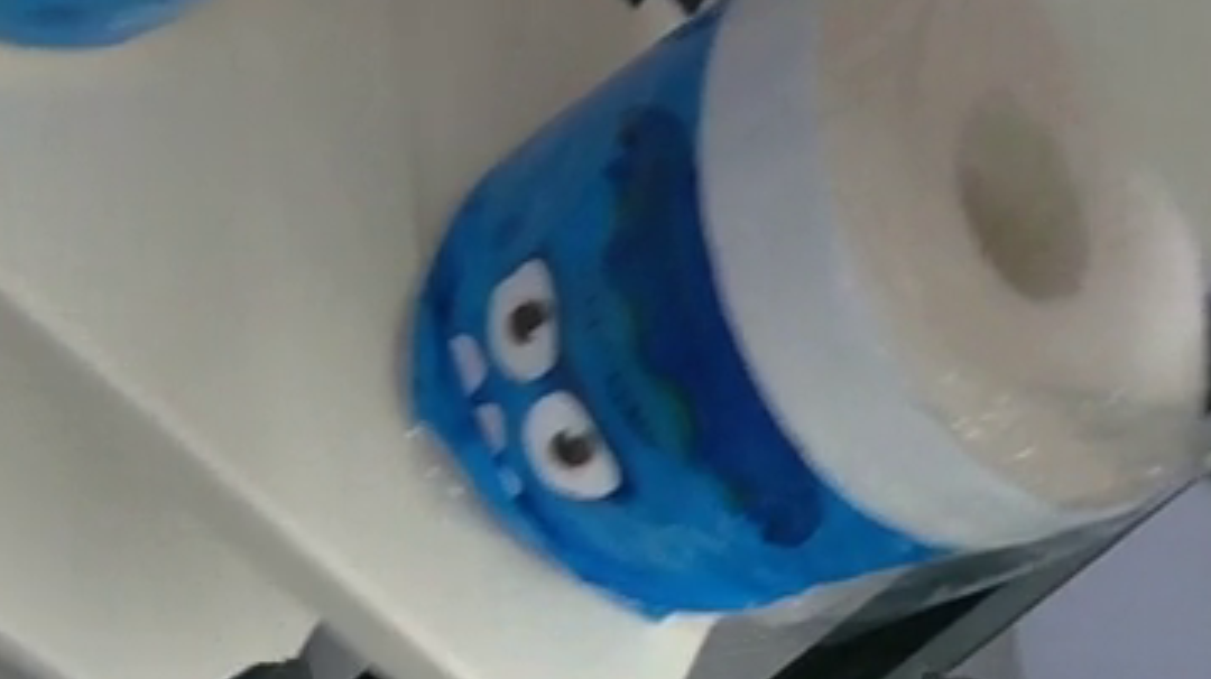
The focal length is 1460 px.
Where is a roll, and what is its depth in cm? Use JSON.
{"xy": [809, 341], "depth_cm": 21.9}
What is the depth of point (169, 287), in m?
0.25
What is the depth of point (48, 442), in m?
0.44
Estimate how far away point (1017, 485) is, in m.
0.22
